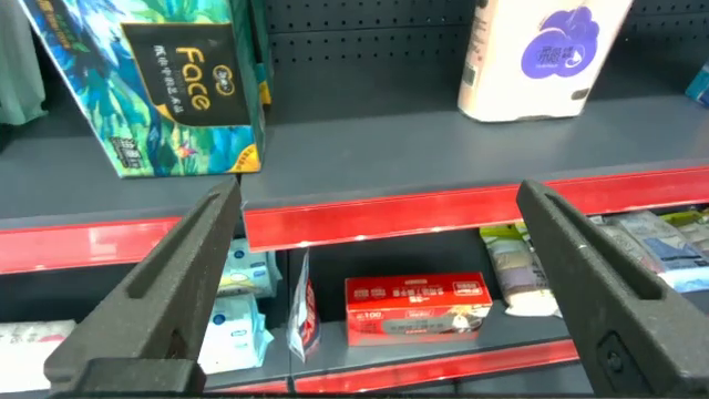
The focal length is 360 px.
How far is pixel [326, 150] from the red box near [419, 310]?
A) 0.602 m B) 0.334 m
B
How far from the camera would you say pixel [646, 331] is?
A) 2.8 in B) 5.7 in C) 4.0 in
A
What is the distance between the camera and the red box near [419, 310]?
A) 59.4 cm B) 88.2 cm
A
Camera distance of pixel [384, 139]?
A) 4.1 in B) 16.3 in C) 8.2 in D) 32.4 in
B
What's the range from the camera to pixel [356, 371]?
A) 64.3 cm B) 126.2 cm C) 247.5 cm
A
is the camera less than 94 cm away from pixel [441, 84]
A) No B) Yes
B
